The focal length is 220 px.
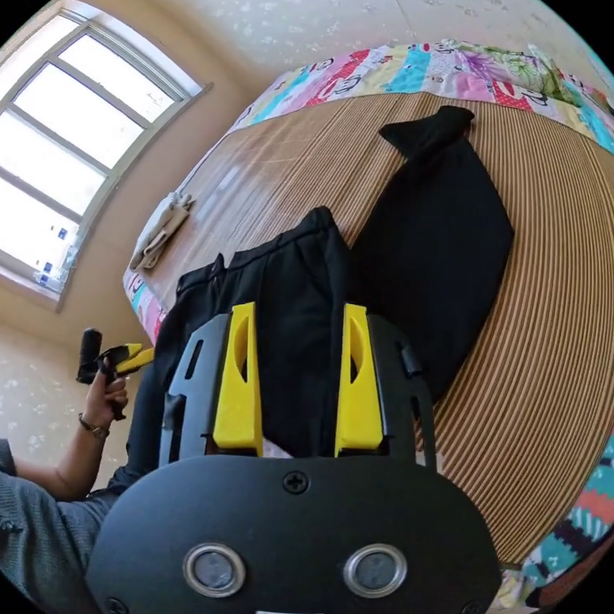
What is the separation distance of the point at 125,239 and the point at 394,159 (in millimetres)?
1764

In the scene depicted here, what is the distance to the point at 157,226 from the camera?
725mm

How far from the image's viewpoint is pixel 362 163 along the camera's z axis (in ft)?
1.44

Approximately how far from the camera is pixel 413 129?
38.2 cm

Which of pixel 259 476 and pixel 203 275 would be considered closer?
pixel 259 476

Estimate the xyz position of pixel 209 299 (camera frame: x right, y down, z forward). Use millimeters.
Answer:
(-207, -17, 441)

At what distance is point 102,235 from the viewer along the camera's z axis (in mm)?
1152

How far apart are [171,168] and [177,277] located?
1.33 metres

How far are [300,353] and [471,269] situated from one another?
26.6 cm

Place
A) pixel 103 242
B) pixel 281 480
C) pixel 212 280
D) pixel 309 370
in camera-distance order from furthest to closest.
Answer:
pixel 103 242 → pixel 212 280 → pixel 309 370 → pixel 281 480

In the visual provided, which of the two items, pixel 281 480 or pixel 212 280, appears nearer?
pixel 281 480

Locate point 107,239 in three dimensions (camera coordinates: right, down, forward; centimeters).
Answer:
(-145.3, -50.4, 118.2)

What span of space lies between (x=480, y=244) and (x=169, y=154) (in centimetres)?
196.8

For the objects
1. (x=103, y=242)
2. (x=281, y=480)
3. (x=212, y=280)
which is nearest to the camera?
(x=281, y=480)

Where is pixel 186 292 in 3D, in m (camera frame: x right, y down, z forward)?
(-0.276, -0.034, 0.462)

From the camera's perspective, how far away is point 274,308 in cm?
36.0

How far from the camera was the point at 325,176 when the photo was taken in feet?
1.57

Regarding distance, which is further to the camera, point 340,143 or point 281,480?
point 340,143

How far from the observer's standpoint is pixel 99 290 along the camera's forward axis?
4.007 feet

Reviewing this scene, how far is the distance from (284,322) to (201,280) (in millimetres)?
245

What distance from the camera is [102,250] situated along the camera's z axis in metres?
1.18

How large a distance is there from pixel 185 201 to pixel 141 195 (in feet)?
3.07

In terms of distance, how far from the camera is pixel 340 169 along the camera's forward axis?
0.46 m
